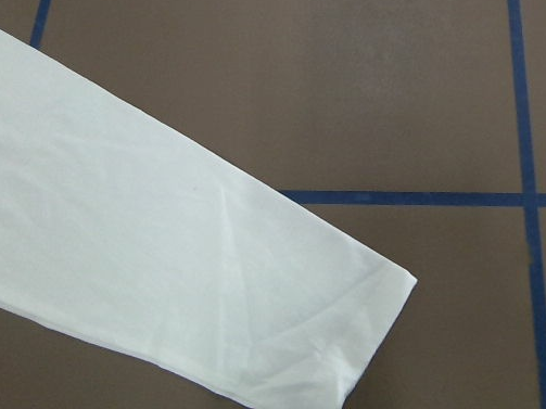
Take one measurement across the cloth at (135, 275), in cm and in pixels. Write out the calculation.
True size ≈ 15.5 cm
Opposite edges: (96, 344), (209, 151)
Apparent size = sqrt((209 - 96)^2 + (344 - 151)^2) = 224 px
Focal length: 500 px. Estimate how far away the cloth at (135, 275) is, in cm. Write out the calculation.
Distance = focal length * true size / apparent size = 500 * 15.5 / 224 = 34.6 cm
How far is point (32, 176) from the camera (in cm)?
38.5
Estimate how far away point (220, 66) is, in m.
0.406
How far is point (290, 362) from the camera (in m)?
0.335
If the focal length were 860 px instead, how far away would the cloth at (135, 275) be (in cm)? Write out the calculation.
Distance = focal length * true size / apparent size = 860 * 15.5 / 224 = 59.5 cm
